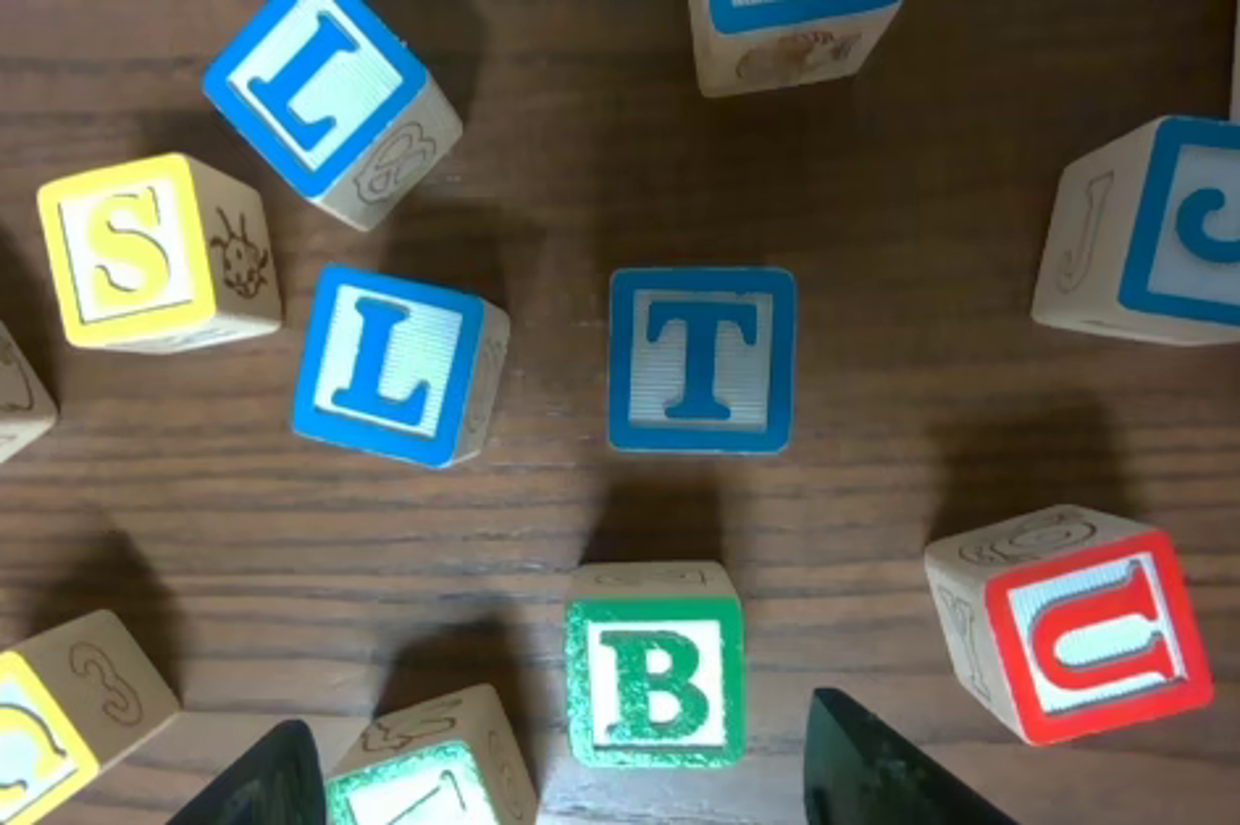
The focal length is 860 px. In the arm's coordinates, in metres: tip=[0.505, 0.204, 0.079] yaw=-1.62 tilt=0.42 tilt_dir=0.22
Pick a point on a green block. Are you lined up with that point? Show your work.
Green block: pixel (655, 626)
Spot straight below the gripper: (574, 662)
Error right in the image ≈ 0.014 m
Error up in the image ≈ 0.007 m
Image right, in the arm's axes = (cos(yaw), sin(yaw)) = (cos(-1.62), sin(-1.62)) = (-0.049, -0.999)
Image up, in the arm's axes = (-sin(yaw), cos(yaw)) = (0.999, -0.049)
Move = error right × image right + error up × image up = 0.014 × (-0.049, -0.999) + 0.007 × (0.999, -0.049) = (0.006, -0.014) m
Goal = tip + move = (0.505, 0.204) + (0.006, -0.014) = (0.511, 0.190) m
Length of the move = √(0.006² + (-0.014)²) = 0.015 m
Lined up (within 0.02 m)? 0.015 < 0.02, so yes
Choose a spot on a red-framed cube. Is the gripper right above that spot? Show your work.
Red-framed cube: pixel (1057, 581)
Spot straight below the gripper: (574, 662)
Error right in the image ≈ 0.078 m
Error up in the image ≈ 0.016 m
Image right, in the arm's axes = (cos(yaw), sin(yaw)) = (cos(-1.62), sin(-1.62)) = (-0.049, -0.999)
Image up, in the arm's axes = (-sin(yaw), cos(yaw)) = (0.999, -0.049)
Move = error right × image right + error up × image up = 0.078 × (-0.049, -0.999) + 0.016 × (0.999, -0.049) = (0.012, -0.079) m
Goal = tip + move = (0.505, 0.204) + (0.012, -0.079) = (0.517, 0.125) m
Length of the move = √(0.012² + (-0.079)²) = 0.080 m
Lined up (within 0.02 m)? 0.080 ≥ 0.02, so no
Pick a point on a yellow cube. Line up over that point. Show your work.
Yellow cube: pixel (158, 248)
Spot straight below the gripper: (574, 662)
Error right in the image ≈ -0.074 m
Error up in the image ≈ 0.071 m
Image right, in the arm's axes = (cos(yaw), sin(yaw)) = (cos(-1.62), sin(-1.62)) = (-0.049, -0.999)
Image up, in the arm's axes = (-sin(yaw), cos(yaw)) = (0.999, -0.049)
Move = error right × image right + error up × image up = -0.074 × (-0.049, -0.999) + 0.071 × (0.999, -0.049) = (0.075, 0.070) m
Goal = tip + move = (0.505, 0.204) + (0.075, 0.070) = (0.580, 0.274) m
Length of the move = √(0.075² + 0.070²) = 0.103 m
Already lined up (within 0.02 m)? 0.103 ≥ 0.02, so no
